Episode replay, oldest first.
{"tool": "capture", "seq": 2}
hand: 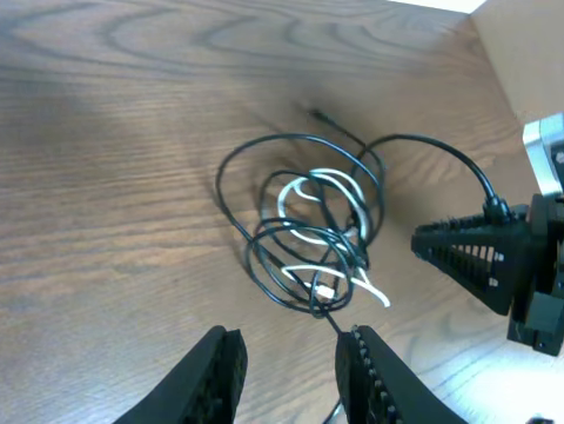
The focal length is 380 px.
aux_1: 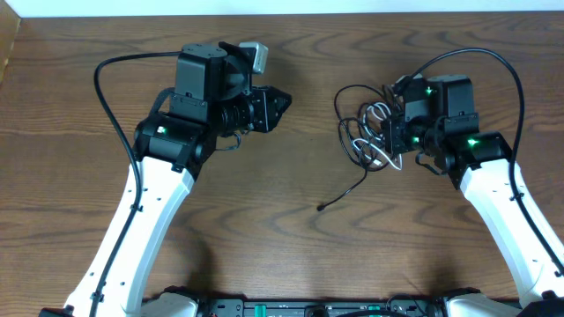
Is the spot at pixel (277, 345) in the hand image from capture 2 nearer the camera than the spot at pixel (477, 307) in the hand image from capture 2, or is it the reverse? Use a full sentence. Of the spot at pixel (277, 345) in the hand image from capture 2 and the spot at pixel (477, 307) in the hand image from capture 2, the one in front from the camera's view is the spot at pixel (277, 345) in the hand image from capture 2.
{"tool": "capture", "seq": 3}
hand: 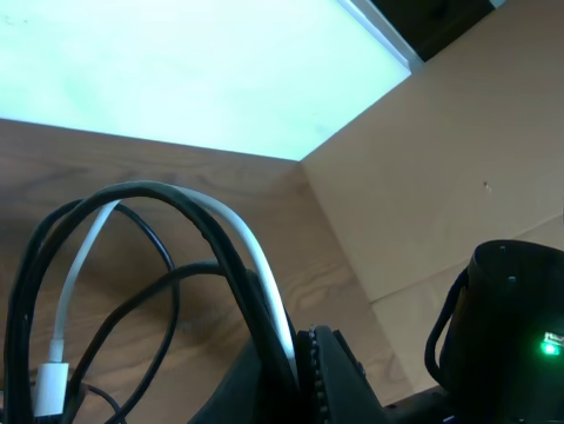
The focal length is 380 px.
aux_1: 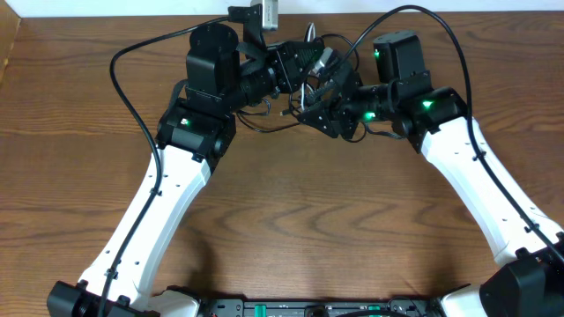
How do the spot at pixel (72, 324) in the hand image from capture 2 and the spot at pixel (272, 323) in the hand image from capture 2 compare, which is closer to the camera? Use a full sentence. Looking at the spot at pixel (72, 324) in the hand image from capture 2 and the spot at pixel (272, 323) in the hand image from capture 2, the camera sits closer to the spot at pixel (72, 324) in the hand image from capture 2.
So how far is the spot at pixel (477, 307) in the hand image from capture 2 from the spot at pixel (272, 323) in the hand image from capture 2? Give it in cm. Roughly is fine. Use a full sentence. The spot at pixel (477, 307) in the hand image from capture 2 and the spot at pixel (272, 323) in the hand image from capture 2 are 35 cm apart.
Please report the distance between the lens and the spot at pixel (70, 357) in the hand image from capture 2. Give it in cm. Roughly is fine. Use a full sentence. Relative to the camera, the spot at pixel (70, 357) in the hand image from capture 2 sits at a depth of 30 cm.
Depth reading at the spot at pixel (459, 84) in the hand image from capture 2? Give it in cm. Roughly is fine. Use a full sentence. Relative to the camera, the spot at pixel (459, 84) in the hand image from capture 2 sits at a depth of 74 cm.
